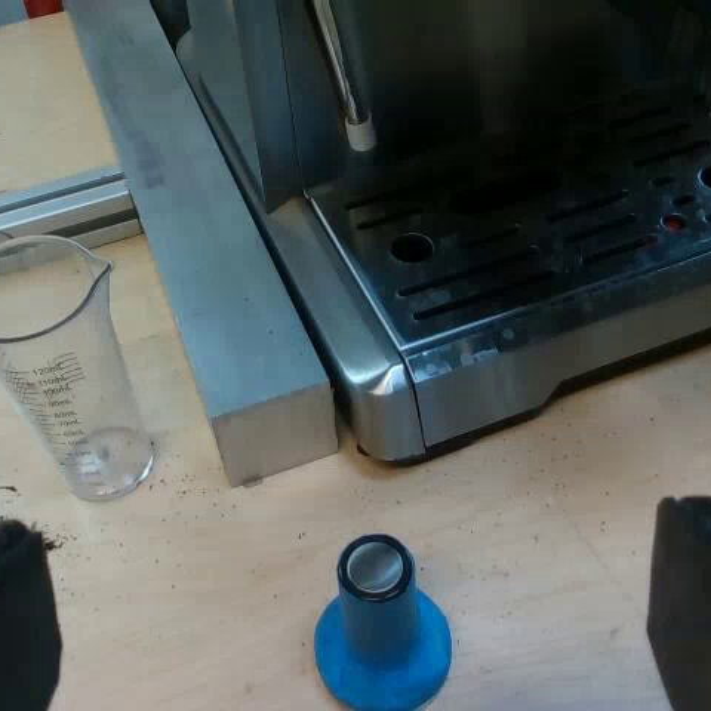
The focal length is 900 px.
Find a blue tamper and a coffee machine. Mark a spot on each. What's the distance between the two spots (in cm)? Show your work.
Blue tamper: at (382, 637), depth ~ 29.8 cm
Coffee machine: at (551, 237), depth ~ 39.4 cm
Difference in the image plane ~ 16.8 cm
Depth difference = 39.4 - 29.8 = 9.6 cm
Straight-line distance = sqrt(difference in the image plane**2 + depth difference**2) = sqrt(16.8**2 + 9.6**2) = 19.3 cm
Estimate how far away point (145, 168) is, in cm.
45.2
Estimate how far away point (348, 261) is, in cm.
39.6
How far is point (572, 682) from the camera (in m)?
0.32
